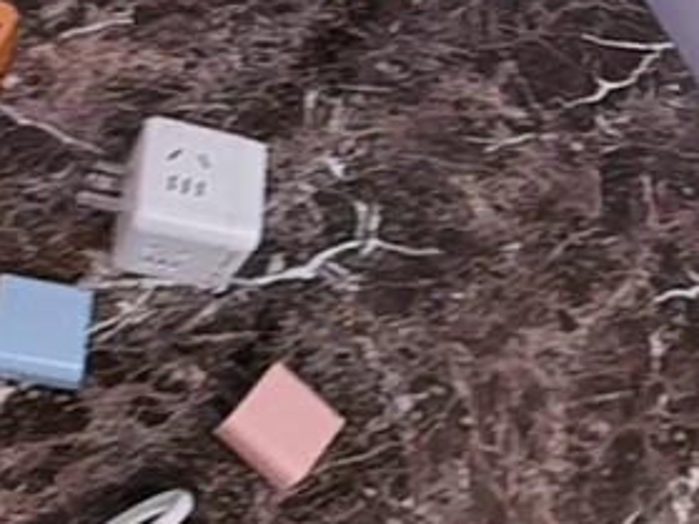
Query: Suppose the planner flips the frame vertically. Which side, left or right, holds the white cube socket?
A) right
B) left
Result: B
Query: In normalised coordinates running from -1 at the left edge to +1 at the right edge, is the white cube socket's horizontal coordinate positive or negative?
A) positive
B) negative
Result: B
